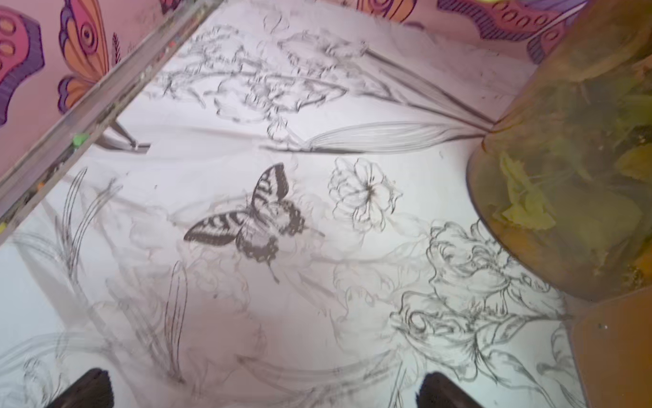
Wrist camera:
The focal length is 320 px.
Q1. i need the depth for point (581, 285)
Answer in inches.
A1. 9.5 inches

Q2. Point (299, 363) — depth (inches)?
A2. 6.8 inches

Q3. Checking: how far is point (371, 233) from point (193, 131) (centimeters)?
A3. 15.3 centimeters

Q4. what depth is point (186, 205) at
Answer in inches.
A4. 8.0 inches

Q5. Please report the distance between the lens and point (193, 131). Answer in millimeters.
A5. 239 millimeters

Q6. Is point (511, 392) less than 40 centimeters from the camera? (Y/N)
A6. Y

